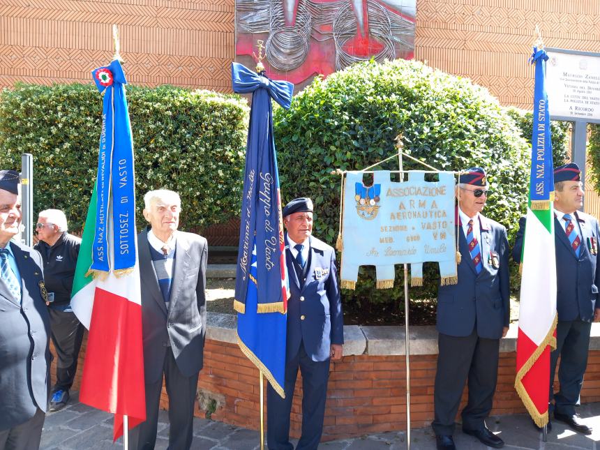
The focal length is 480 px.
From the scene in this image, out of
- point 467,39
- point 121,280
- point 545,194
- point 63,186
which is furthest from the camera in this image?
point 467,39

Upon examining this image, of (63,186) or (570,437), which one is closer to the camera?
(570,437)

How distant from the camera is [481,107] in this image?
14.1 ft

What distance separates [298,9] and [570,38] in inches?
275

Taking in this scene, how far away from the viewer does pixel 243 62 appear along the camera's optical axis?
10711mm

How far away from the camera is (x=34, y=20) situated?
10.0 m

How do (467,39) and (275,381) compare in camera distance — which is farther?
(467,39)

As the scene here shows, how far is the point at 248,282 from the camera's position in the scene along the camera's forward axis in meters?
3.46

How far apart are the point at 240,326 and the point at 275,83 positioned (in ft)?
5.73

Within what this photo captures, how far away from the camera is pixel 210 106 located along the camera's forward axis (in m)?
6.56

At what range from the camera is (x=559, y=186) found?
13.4 ft

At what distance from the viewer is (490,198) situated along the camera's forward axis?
4.10 m

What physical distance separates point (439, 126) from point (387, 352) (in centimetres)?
194

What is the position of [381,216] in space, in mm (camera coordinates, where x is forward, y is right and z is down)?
(3592, 613, -63)

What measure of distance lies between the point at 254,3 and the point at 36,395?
9870 millimetres

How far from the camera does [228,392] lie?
4.20 metres

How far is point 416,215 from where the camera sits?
366 cm

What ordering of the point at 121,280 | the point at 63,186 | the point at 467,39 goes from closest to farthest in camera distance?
1. the point at 121,280
2. the point at 63,186
3. the point at 467,39

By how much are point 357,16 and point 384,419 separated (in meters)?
9.52

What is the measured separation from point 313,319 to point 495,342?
1489mm

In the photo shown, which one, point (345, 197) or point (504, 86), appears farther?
point (504, 86)

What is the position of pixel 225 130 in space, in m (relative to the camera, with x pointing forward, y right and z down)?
(6.68, -1.03, -1.31)

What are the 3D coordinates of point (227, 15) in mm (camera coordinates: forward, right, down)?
(10758, -1634, -4691)
